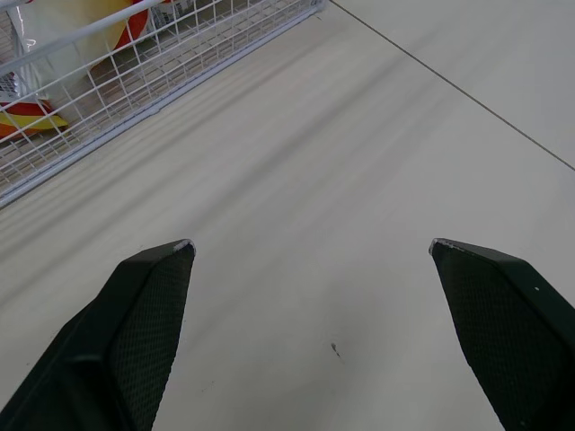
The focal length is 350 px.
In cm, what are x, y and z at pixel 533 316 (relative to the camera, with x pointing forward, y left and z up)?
(6.3, -4.4, -1.9)

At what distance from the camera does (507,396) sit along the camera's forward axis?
71 mm

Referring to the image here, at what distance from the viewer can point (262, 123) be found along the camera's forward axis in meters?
0.235

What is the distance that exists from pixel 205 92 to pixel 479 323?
218mm

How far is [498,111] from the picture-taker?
0.872ft

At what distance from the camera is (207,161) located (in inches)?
8.58

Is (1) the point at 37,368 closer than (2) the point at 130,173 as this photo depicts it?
Yes

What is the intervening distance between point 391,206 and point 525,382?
160 millimetres

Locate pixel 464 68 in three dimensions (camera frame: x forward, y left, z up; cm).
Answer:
(28.2, -14.0, 11.7)

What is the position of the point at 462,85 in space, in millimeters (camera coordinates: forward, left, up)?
(273, -134, 100)

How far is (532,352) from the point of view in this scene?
0.063m

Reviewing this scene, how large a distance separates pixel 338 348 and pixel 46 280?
14.9 cm

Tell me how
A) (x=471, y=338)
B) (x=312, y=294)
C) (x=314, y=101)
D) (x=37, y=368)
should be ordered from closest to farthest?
(x=37, y=368) → (x=471, y=338) → (x=312, y=294) → (x=314, y=101)

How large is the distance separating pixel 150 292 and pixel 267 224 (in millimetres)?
133

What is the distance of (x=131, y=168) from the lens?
206mm

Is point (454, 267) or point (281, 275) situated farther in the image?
point (281, 275)

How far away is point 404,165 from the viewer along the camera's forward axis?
235mm

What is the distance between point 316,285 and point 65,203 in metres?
0.145

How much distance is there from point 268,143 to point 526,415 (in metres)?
0.194

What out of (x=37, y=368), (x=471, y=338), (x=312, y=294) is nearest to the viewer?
(x=37, y=368)

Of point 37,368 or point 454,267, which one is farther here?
point 454,267

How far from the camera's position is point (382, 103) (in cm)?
25.9

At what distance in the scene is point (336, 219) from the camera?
0.689 ft
